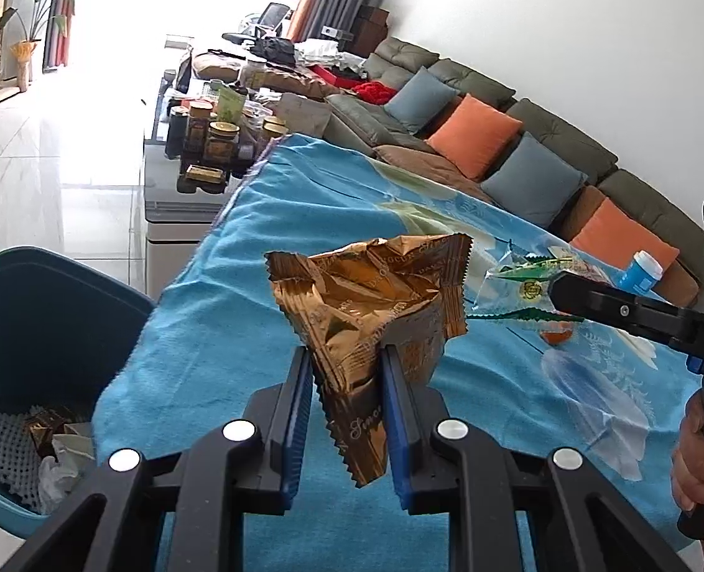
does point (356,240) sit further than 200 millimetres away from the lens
Yes
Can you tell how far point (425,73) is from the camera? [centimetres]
217.7 centimetres or so.
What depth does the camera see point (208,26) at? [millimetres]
About 3679 millimetres.
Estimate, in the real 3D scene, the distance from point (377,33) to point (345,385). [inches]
roughly 147.8 inches
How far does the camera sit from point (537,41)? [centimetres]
Looks like 182.1 centimetres.
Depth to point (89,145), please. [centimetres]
The camera is 162.1 centimetres from point (89,145).
